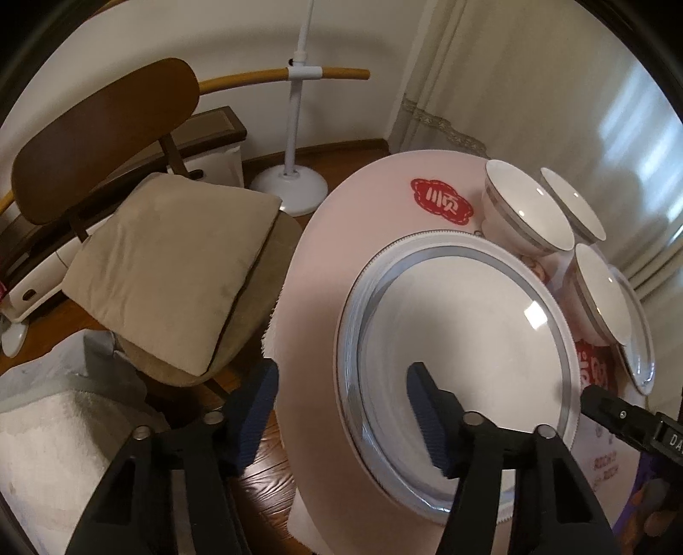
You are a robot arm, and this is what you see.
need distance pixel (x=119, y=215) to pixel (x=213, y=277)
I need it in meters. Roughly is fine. approximately 0.32 m
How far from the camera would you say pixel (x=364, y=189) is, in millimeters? approximately 262 mm
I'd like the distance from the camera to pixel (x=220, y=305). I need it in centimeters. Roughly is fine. approximately 47 cm
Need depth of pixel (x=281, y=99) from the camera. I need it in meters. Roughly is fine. approximately 1.04 m
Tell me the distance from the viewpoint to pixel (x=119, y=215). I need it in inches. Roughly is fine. approximately 18 in
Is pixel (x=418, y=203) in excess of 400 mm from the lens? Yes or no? no
